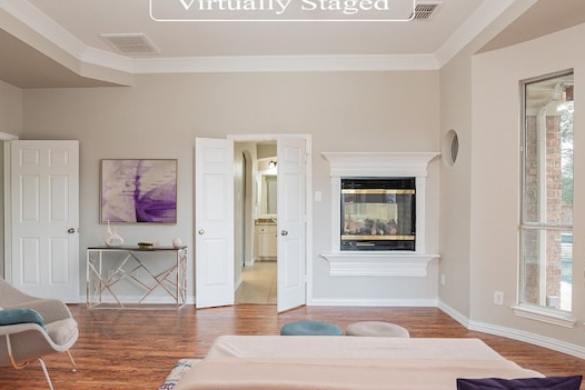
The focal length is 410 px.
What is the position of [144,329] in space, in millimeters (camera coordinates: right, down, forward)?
(-1493, 1353, 4094)

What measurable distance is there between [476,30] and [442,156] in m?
1.44

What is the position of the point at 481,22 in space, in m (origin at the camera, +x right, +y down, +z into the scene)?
(1.76, -1.61, 3.92)

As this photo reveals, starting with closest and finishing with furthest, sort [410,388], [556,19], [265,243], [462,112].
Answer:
[410,388] < [556,19] < [462,112] < [265,243]

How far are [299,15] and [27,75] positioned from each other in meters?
3.15

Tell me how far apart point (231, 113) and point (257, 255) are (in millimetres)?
4519

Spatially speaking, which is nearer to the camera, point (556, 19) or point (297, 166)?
point (556, 19)

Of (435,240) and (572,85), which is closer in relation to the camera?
(572,85)

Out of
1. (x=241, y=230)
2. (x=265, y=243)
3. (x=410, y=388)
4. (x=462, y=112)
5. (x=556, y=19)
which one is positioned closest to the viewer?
(x=410, y=388)

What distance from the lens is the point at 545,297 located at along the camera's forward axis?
383 centimetres

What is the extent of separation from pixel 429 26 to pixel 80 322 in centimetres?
472

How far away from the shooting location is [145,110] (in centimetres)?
510

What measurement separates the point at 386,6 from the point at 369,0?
0.63 ft

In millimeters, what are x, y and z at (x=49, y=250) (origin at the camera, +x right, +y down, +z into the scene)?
(-2969, 679, 4950)

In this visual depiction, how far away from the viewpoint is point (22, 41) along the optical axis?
11.9 feet

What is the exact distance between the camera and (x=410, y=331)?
4.12 m

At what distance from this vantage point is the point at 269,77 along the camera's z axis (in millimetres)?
5057

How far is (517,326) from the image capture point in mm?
3966

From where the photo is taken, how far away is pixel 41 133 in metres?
5.10

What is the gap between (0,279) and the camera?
318 cm

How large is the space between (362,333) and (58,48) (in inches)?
158

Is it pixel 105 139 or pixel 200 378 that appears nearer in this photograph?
pixel 200 378

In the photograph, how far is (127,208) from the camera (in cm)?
506
